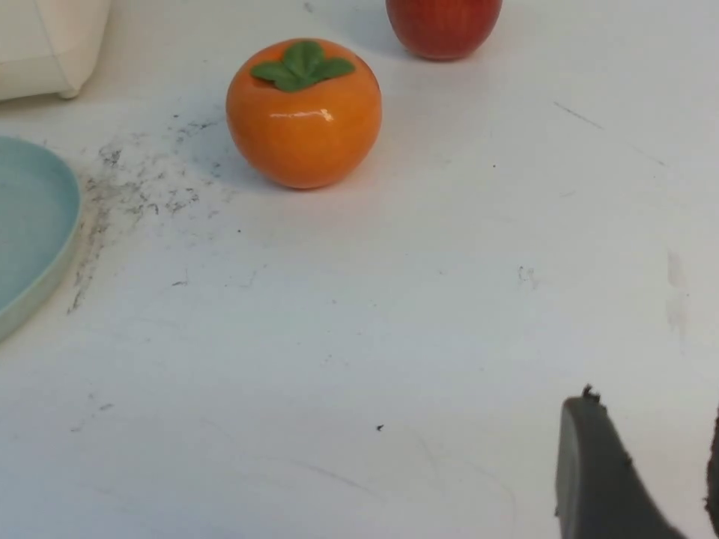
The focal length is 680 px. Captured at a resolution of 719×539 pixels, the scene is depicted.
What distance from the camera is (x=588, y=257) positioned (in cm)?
31.4

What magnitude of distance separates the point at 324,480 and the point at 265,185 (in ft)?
0.613

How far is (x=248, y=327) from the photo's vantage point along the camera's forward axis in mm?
296

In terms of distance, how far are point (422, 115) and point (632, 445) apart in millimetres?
248

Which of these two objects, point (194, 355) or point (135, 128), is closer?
point (194, 355)

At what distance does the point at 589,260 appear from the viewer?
313 mm

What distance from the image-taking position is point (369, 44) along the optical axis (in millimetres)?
499

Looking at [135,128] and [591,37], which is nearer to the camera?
[135,128]

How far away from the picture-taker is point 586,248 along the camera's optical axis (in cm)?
31.9

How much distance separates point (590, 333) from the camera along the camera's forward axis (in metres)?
0.279

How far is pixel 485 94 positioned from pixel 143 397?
0.932 feet

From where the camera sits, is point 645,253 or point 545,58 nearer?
point 645,253

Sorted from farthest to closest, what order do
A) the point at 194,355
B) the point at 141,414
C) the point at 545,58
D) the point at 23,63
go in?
the point at 545,58 > the point at 23,63 > the point at 194,355 > the point at 141,414

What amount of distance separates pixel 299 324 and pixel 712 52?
35.9cm

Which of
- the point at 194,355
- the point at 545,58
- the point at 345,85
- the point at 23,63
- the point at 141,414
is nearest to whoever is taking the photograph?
the point at 141,414

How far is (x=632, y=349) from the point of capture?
0.890 ft

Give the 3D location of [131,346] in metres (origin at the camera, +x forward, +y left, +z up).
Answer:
(0.293, 0.096, -0.033)

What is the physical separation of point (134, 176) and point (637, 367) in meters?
0.282

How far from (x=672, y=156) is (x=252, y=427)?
10.69 inches

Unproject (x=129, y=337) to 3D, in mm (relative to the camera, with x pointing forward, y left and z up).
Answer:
(297, 98, -29)

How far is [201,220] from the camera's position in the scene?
35.5 cm

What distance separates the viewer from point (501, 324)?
287 millimetres

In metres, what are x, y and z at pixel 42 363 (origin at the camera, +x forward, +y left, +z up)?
(0.289, 0.131, -0.039)
